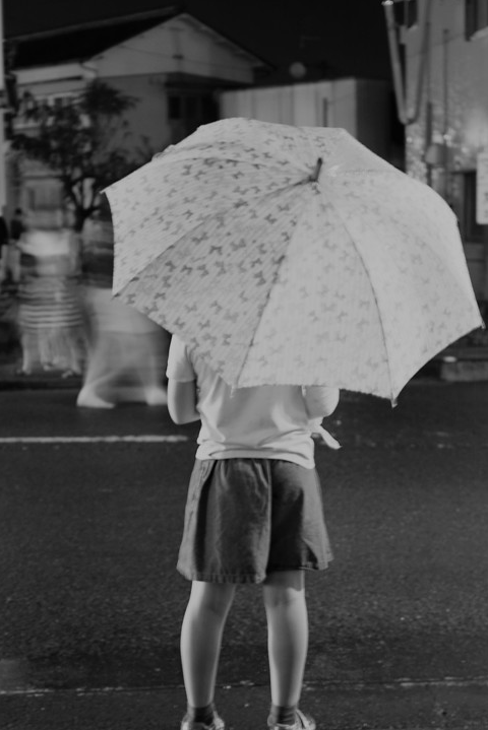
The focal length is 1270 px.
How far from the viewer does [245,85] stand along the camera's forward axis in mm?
41547

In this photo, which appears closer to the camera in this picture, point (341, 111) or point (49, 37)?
point (341, 111)

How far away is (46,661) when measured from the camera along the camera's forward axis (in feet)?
16.8

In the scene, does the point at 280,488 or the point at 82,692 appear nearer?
the point at 280,488

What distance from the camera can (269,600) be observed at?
3775 millimetres

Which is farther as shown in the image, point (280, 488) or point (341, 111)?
point (341, 111)

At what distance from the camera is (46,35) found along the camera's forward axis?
45.2 m

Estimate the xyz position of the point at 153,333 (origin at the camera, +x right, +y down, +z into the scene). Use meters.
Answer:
(-0.81, -0.28, 11.33)

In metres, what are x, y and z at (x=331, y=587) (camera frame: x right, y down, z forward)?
(0.42, 1.05, 6.00)

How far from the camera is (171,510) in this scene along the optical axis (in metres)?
7.46

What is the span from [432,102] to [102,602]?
17.1 metres

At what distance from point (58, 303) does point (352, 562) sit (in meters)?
7.48

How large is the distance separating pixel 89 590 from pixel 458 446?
4160mm

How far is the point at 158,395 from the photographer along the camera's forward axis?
11.1m

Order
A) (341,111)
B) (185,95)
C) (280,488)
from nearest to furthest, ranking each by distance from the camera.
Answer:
(280,488), (341,111), (185,95)

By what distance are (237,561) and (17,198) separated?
1401 inches

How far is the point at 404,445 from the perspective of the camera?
374 inches

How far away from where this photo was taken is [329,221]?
11.3 feet

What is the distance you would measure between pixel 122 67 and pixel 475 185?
21.7 metres

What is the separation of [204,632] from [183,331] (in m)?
0.98

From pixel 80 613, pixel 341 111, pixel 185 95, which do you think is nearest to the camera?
pixel 80 613

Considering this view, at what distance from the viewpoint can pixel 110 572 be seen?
6.27 meters

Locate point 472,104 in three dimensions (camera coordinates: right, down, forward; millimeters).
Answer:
(3542, -4053, 19767)
